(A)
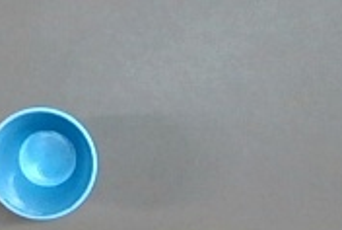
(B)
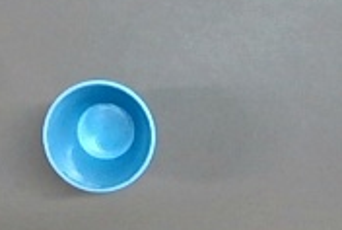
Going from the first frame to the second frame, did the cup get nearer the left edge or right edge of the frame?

right edge

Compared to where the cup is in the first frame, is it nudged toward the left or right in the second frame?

right

